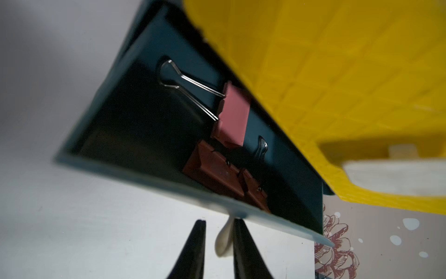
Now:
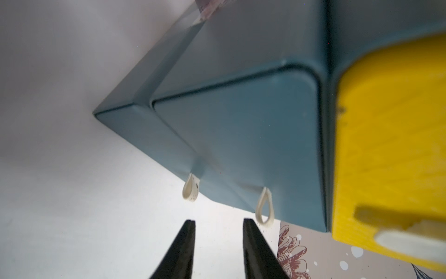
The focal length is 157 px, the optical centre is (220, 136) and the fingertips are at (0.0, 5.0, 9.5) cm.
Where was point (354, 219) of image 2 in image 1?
[332, 166]
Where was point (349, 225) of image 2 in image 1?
[336, 176]
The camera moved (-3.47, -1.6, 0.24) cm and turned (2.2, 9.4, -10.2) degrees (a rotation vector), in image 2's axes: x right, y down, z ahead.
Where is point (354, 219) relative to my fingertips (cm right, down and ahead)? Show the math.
In image 1: (332, 166)
Lens distortion: small
Corrected for the turn = (332, 166) rotated by (-2.2, -9.4, 10.2) degrees = (291, 185)
Disparity in x = 291 - 354 = -63 px
Pixels from centre = 291 - 220 = 71 px
Depth = (focal length · move right - pixels from centre · move ahead) / disparity = (157 · (-3.47) - 71 · 0.24) / (-63) = (-544.79 - 17.04) / (-63) = -561.83 / (-63) = 8.9 cm
Right of the camera ≈ 7.6 cm
Down from the camera ≈ 4.5 cm
Offset = (right, down, depth) - fingertips = (7.6, 4.5, 8.9) - (0.0, 5.0, 9.5) = (7.6, -0.5, -0.6) cm
Is that point where the fingertips would close? no
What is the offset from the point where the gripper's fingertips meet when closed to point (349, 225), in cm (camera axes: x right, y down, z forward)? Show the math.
In image 1: (336, 176)
Lens distortion: small
Corrected for the turn = (336, 176) rotated by (-2.2, -9.4, 10.2) degrees = (293, 195)
Disparity in x = 293 - 349 = -56 px
Pixels from centre = 293 - 220 = 73 px
Depth = (focal length · move right - pixels from centre · move ahead) / disparity = (157 · (-3.47) - 73 · 0.24) / (-56) = (-544.79 - 17.52) / (-56) = -562.31 / (-56) = 10.0 cm
Right of the camera ≈ 8.2 cm
Down from the camera ≈ 5.3 cm
Offset = (right, down, depth) - fingertips = (8.2, 5.3, 10.0) - (0.0, 5.0, 9.5) = (8.2, 0.3, 0.5) cm
Is that point where the fingertips would close? no
